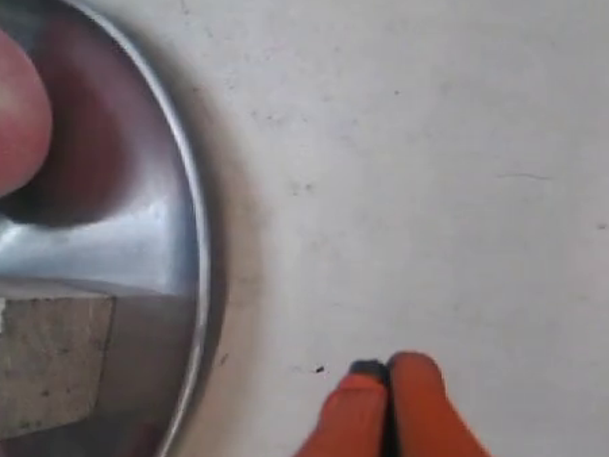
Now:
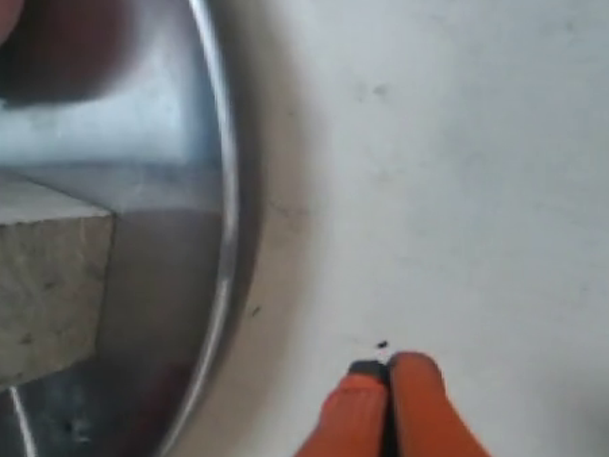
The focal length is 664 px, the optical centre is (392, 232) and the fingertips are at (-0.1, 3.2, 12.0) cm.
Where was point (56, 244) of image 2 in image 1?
[71, 318]
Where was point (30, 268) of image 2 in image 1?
[52, 335]
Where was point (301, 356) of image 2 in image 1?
[261, 390]
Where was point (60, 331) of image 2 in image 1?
[69, 390]
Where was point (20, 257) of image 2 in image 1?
[46, 326]
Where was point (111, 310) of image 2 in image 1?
[108, 376]
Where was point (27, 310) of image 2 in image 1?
[48, 369]
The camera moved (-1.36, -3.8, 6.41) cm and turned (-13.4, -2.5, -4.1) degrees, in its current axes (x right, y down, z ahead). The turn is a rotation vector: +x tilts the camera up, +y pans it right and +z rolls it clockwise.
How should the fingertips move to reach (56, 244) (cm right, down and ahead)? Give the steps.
Same point in image 1: (71, 318)
Lens distortion: small
Corrected for the turn = (71, 318) rotated by (13.4, 2.5, 4.1) degrees = (106, 140)
Disparity in y = 140 − 244 = -104 px
Pixels from centre = 140 − 232 = -92 px
Depth = (focal length × move down − pixels from centre × move ahead) / disparity = (664 × (-3.8) − (-92) × 6.41) / (-104) = (-2523.2 − (-589.72)) / (-104) = -1933.48 / (-104) = 18.6 cm
Right of the camera = (x − centre x) × depth / focal length = (56 − 392) × 18.6 / 664 = -9.4 cm
Down from the camera = (y − centre y) × depth / focal length = (244 − 232) × 18.6 / 664 = 0.3 cm
Offset = (right, down, depth) − fingertips = (-9.4, 0.3, 18.6) − (-0.1, 3.2, 12.0) = (-9.3, -2.9, 6.6) cm
Between the fingers? no
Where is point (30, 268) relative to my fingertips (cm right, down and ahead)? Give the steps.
Same point in image 1: (52, 335)
Lens distortion: small
Corrected for the turn = (52, 335) rotated by (13.4, 2.5, 4.1) degrees = (88, 155)
Disparity in y = 155 − 268 = -113 px
Pixels from centre = 155 − 232 = -77 px
Depth = (focal length × move down − pixels from centre × move ahead) / disparity = (664 × (-3.8) − (-77) × 6.41) / (-113) = (-2523.2 − (-493.57)) / (-113) = -2029.63 / (-113) = 18.0 cm
Right of the camera = (x − centre x) × depth / focal length = (30 − 392) × 18.0 / 664 = -9.8 cm
Down from the camera = (y − centre y) × depth / focal length = (268 − 232) × 18.0 / 664 = 1.0 cm
Offset = (right, down, depth) − fingertips = (-9.8, 1.0, 18.0) − (-0.1, 3.2, 12.0) = (-9.7, -2.2, 6.0) cm
Between the fingers? no
